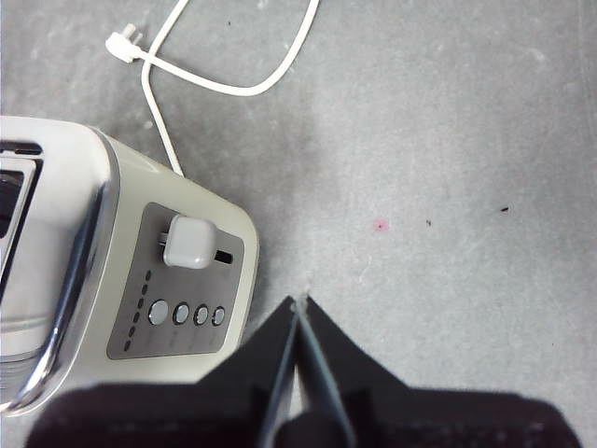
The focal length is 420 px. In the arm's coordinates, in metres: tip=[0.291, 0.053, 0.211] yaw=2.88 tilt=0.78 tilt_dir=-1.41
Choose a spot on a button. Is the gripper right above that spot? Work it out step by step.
Button: at (182, 314)
Going straight down, the gripper lands at: (406, 340)
Error right in the image ≈ -0.117 m
Error up in the image ≈ 0.011 m
Image right, in the arm's axes = (cos(yaw), sin(yaw)) = (cos(2.88), sin(2.88)) = (-0.966, 0.259)
Image up, in the arm's axes = (-sin(yaw), cos(yaw)) = (-0.259, -0.966)
Move = error right × image right + error up × image up = -0.117 × (-0.966, 0.259) + 0.011 × (-0.259, -0.966) = (0.110, -0.041) m
Goal = tip + move = (0.291, 0.053) + (0.110, -0.041) = (0.401, 0.012) m
Distance to move = √(0.110² + (-0.041)²) = 0.117 m
Lined up (within 0.02 m)? 0.117 ≥ 0.02, so no
